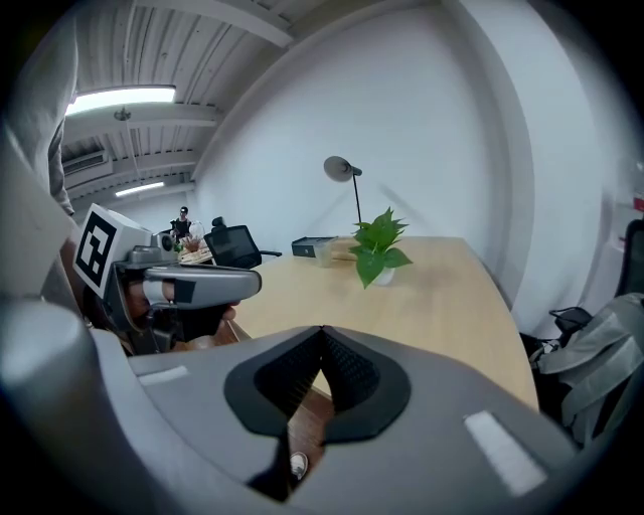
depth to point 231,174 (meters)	1.94
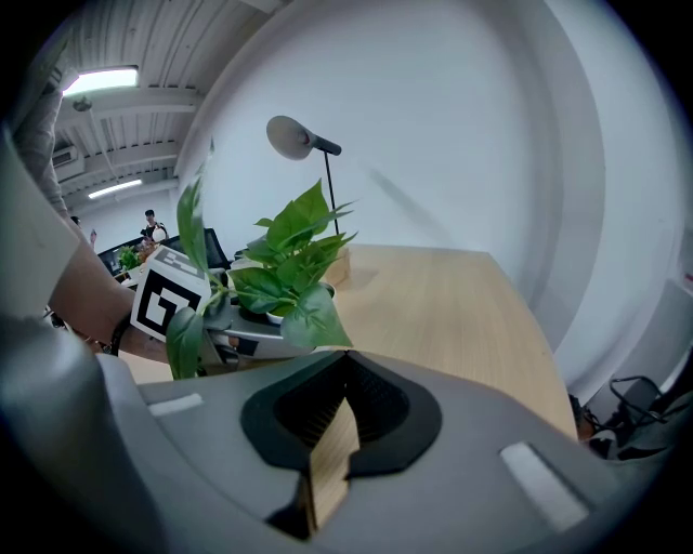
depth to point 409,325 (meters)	0.25
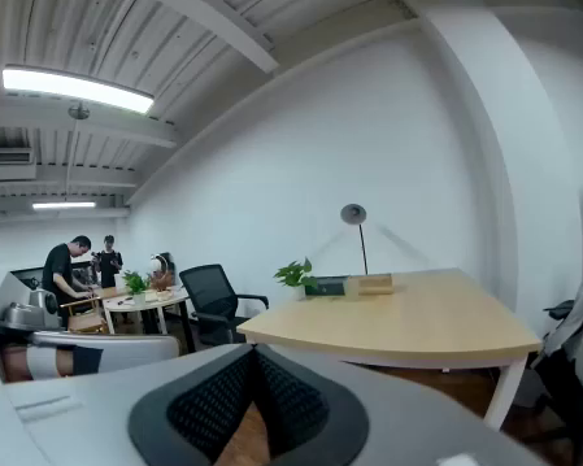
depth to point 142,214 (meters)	3.23
